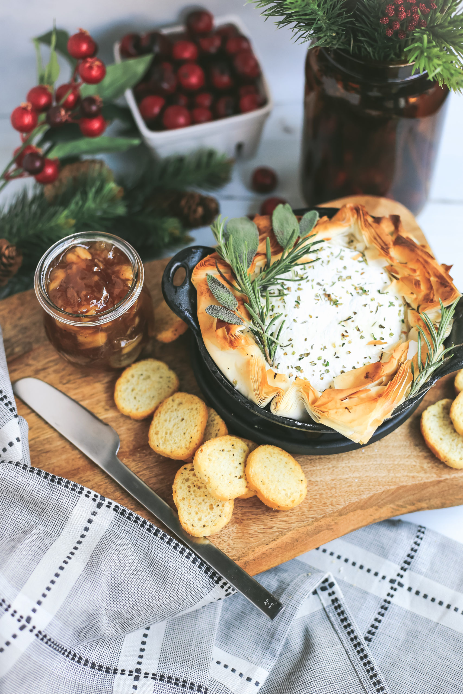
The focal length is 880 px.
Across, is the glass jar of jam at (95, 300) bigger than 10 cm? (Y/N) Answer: N
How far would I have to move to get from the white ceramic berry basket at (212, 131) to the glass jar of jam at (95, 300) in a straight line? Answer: I get 19.5 cm.
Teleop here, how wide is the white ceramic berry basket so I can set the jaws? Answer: About 9.6 cm.
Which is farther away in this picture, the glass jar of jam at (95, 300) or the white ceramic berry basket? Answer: The white ceramic berry basket, it's more distant.
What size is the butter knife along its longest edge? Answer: Probably 21.2 cm.
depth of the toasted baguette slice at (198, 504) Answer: Maybe 50.8 cm.
